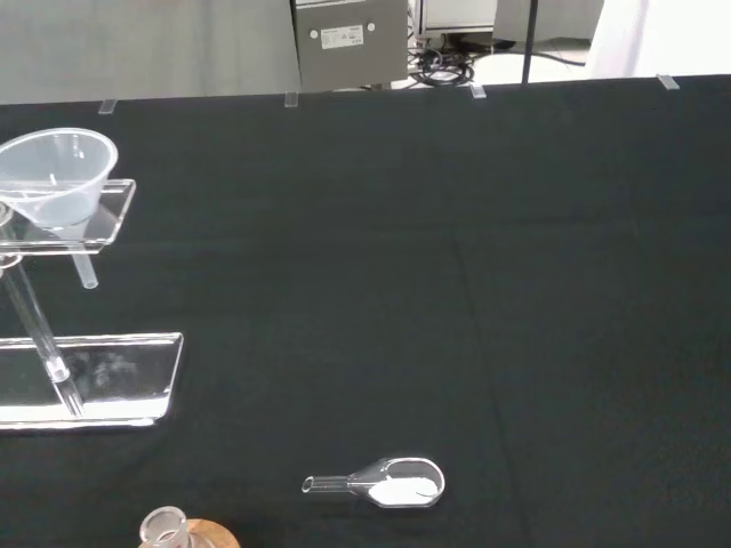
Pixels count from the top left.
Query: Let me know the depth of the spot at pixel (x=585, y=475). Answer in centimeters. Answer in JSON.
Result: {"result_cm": 55}
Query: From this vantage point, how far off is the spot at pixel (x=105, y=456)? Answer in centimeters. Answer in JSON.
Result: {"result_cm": 56}
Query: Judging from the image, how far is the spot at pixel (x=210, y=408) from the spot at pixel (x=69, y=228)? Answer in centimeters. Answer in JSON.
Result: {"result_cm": 20}
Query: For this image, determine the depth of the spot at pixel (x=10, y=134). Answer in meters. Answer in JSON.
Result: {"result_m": 0.93}
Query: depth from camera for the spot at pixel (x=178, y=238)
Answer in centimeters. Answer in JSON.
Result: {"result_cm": 77}
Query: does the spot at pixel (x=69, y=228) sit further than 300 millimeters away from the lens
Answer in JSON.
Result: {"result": true}
